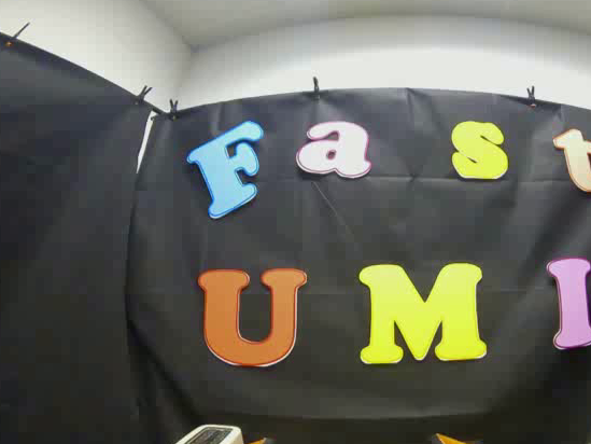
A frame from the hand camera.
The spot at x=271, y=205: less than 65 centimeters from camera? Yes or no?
no
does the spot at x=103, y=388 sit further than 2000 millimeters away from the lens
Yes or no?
no
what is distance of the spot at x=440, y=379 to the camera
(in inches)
27.1
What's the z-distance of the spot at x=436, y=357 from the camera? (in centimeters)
71.8
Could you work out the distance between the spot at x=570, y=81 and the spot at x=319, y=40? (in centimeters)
108.3
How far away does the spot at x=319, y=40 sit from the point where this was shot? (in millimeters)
1354
